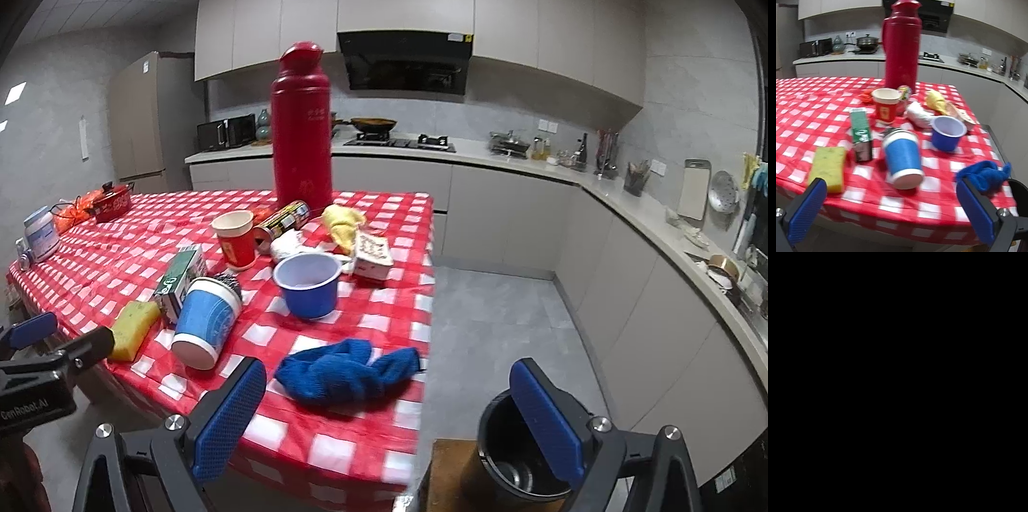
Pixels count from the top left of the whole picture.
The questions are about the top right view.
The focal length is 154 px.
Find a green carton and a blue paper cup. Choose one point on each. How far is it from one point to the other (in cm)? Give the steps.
Green carton: pixel (861, 137), depth ≈ 27.7 cm
Blue paper cup: pixel (903, 158), depth ≈ 23.5 cm
Gap in the image plane ≈ 8.0 cm
Depth gap = 27.7 - 23.5 = 4.2 cm
Straight-line distance = sqrt(gap in the image plane^2 + depth gap^2) = sqrt(8.0^2 + 4.2^2) = 9.0 cm
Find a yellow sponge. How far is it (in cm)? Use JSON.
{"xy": [827, 168], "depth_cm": 24.8}
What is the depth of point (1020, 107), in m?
1.174
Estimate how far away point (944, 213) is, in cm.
20.9
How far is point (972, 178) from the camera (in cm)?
23.3
